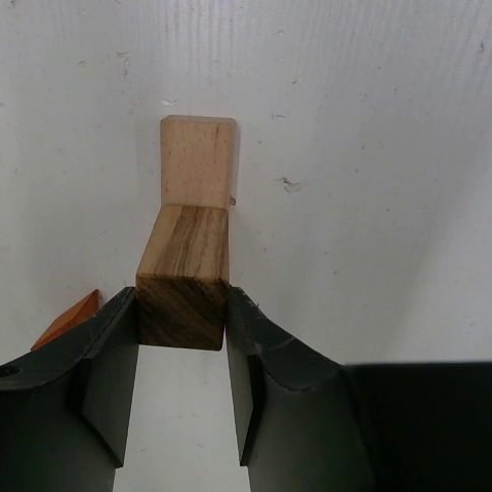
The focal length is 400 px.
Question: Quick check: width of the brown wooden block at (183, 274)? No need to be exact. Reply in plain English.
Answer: The brown wooden block at (183, 274) is approximately 1 inch in width.

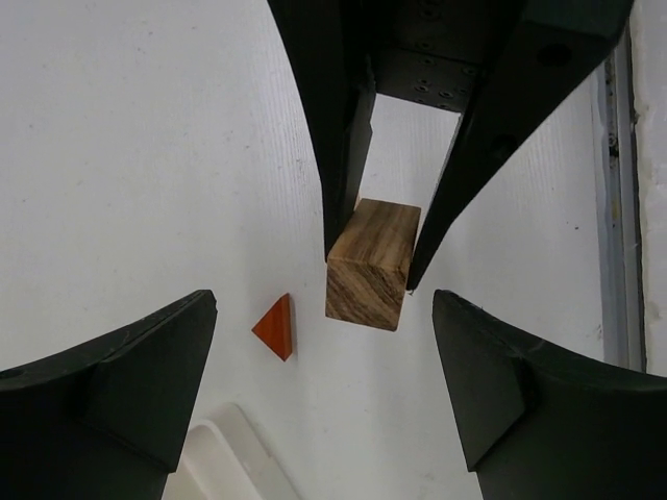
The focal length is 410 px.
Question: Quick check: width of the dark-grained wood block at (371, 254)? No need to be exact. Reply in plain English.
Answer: The dark-grained wood block at (371, 254) is approximately 1 inch in width.

